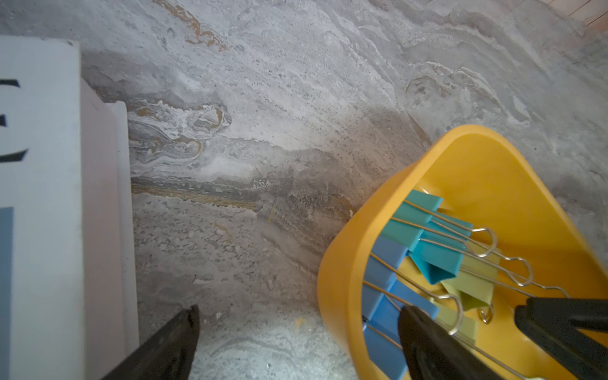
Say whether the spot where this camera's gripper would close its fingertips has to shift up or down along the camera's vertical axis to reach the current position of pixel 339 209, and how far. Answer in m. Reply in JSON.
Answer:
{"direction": "up", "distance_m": 0.038}

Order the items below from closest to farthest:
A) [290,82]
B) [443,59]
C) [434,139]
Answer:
[290,82]
[434,139]
[443,59]

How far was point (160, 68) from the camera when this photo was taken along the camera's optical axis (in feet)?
0.459

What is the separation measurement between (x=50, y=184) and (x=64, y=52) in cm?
5.2

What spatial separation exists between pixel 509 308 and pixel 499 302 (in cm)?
1.2

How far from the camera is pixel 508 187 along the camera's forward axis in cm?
13.6

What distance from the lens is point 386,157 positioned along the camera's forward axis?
0.183 meters

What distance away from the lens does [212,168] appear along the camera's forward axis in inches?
5.44

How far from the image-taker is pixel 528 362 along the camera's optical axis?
0.598 feet

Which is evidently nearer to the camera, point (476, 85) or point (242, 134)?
point (242, 134)

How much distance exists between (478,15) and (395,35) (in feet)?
0.510

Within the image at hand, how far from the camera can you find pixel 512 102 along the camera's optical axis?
0.846 ft

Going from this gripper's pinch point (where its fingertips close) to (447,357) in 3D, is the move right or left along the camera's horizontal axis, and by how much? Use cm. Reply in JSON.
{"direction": "right", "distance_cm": 4.7}

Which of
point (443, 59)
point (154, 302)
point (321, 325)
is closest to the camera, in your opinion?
point (154, 302)

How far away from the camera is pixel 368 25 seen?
207 mm

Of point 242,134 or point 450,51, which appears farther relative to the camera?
point 450,51

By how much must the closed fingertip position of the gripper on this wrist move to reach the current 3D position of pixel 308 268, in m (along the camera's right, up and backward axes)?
(0.005, 0.002, -0.049)

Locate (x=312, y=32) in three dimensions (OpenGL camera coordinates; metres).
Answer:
(0.010, 0.129, -0.184)

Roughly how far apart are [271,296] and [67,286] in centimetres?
9.3

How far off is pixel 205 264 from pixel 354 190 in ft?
0.375

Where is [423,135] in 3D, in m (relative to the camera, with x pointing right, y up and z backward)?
(0.116, 0.050, -0.201)

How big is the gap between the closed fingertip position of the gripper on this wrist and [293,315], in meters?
0.047

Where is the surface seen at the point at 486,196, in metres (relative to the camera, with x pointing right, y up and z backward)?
(0.130, -0.003, -0.148)

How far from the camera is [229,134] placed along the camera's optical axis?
145 millimetres

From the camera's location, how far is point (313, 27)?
7.30 inches

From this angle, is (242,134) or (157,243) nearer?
(157,243)

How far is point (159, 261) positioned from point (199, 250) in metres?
0.021
